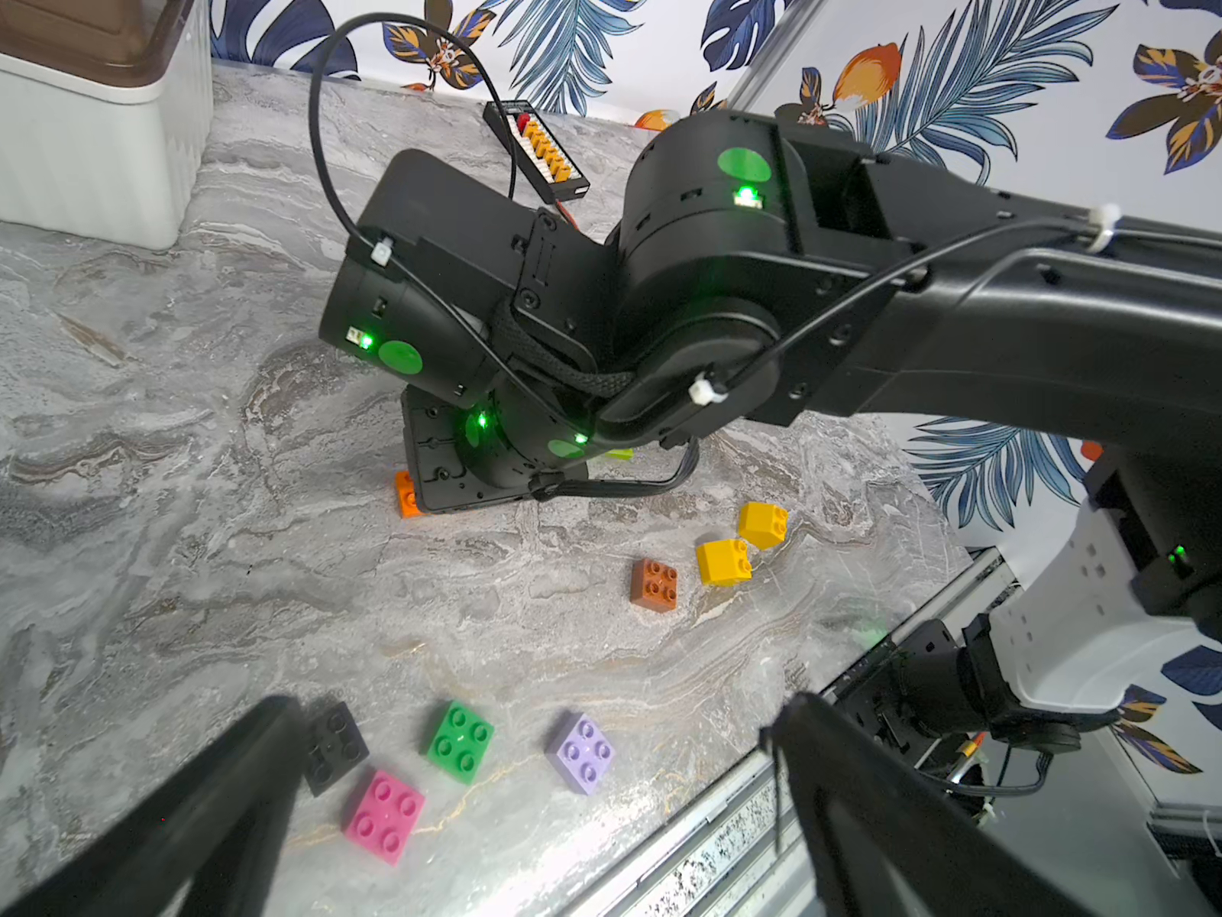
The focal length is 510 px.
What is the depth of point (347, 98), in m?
0.54
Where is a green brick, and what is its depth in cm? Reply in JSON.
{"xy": [461, 740], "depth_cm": 30.9}
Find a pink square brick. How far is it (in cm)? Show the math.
Position in the image: (390, 807)
Edges: (359, 803), (411, 831)
Apparent size = √((411 - 359)² + (831 - 803)²) = 59 px
Real size ≈ 3.2 cm
Distance from the camera = focal length · real size / apparent size = 510 · 3.2 / 59 = 27.7 cm
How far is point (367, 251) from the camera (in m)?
0.17
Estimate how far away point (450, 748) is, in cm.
30.6
